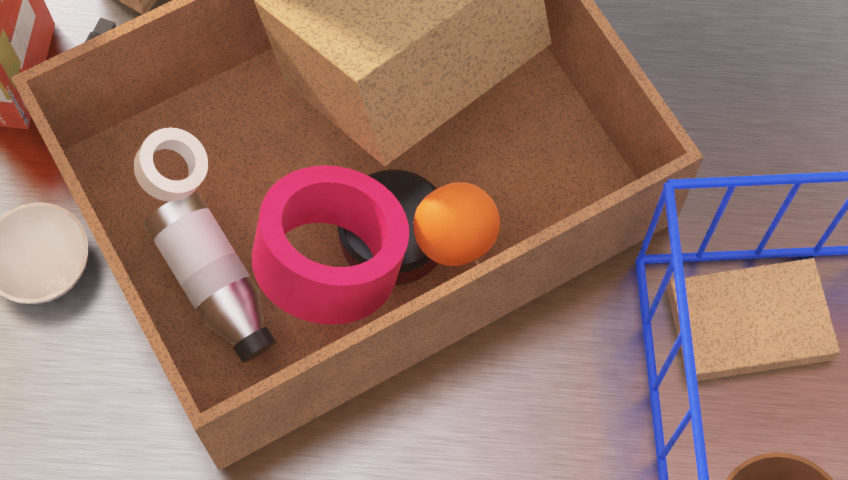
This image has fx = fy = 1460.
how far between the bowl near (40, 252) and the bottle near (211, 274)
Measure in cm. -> 15.4 centimeters
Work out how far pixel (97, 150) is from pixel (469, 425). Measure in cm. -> 36.9 centimeters
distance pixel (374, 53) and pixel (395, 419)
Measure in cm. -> 27.3 centimeters
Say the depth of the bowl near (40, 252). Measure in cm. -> 112.8 centimeters
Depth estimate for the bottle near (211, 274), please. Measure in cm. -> 106.7 centimeters
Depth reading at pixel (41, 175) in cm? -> 115.6 centimeters
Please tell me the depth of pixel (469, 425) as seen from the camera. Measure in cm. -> 108.1 centimeters
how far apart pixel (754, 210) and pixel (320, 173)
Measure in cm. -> 34.7 centimeters
